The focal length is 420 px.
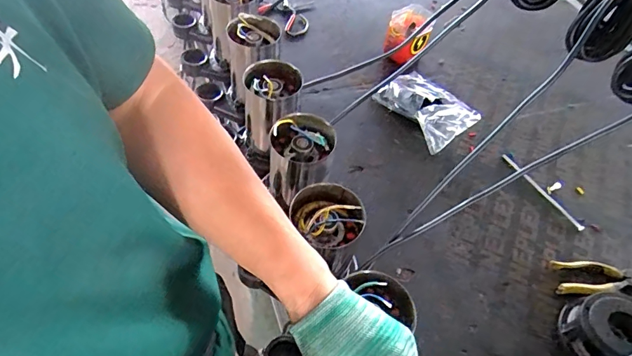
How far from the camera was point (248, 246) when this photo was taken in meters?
0.364

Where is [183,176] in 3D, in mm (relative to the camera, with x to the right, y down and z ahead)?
(-116, -1, 367)

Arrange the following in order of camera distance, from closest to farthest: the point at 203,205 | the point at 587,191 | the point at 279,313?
the point at 203,205 < the point at 587,191 < the point at 279,313

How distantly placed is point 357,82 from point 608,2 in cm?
51.1

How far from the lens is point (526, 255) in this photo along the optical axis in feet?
2.312

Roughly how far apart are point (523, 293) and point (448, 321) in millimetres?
140

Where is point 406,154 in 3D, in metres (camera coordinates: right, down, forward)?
(0.175, -0.045, 0.815)

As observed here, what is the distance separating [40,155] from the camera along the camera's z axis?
0.696 ft

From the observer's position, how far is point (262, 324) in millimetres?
1303

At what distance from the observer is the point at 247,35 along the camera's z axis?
0.708m

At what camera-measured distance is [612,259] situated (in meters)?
0.698

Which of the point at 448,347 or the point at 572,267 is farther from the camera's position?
the point at 572,267

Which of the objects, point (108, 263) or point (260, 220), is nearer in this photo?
point (108, 263)

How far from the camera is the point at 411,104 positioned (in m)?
0.843

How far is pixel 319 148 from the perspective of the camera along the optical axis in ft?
2.029

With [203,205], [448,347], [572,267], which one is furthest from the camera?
[572,267]

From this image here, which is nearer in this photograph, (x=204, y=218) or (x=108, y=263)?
(x=108, y=263)

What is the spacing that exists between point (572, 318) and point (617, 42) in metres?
0.393

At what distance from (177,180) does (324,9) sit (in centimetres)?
82.4

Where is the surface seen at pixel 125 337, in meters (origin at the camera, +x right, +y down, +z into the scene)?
(-0.124, 0.104, 0.273)

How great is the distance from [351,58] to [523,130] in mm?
412

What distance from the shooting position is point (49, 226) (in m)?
0.221

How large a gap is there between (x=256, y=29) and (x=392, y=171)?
0.351m
